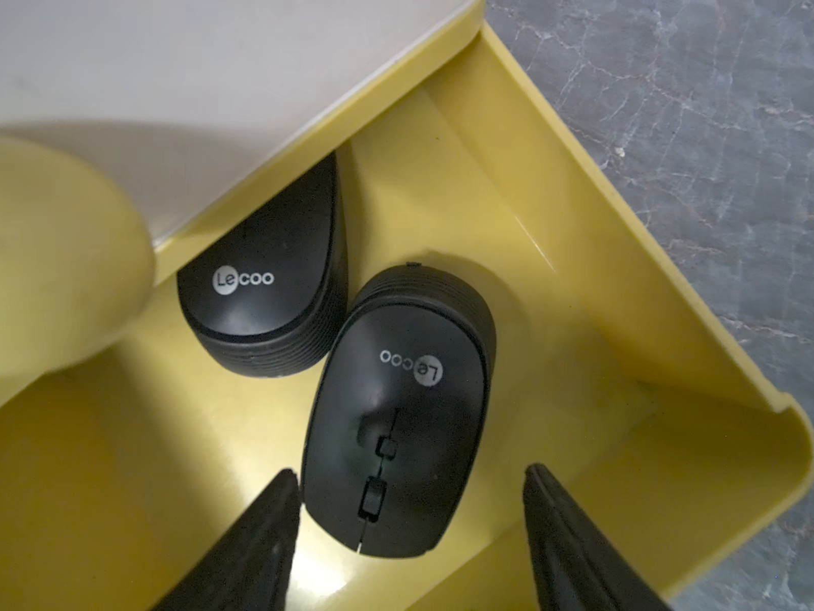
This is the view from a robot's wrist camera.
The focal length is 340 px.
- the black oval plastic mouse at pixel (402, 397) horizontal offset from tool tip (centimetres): 0.1 to the left
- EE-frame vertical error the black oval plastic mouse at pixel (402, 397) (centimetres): 1.8 up
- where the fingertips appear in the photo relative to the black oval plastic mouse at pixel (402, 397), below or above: below
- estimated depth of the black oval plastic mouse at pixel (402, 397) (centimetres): 10.2
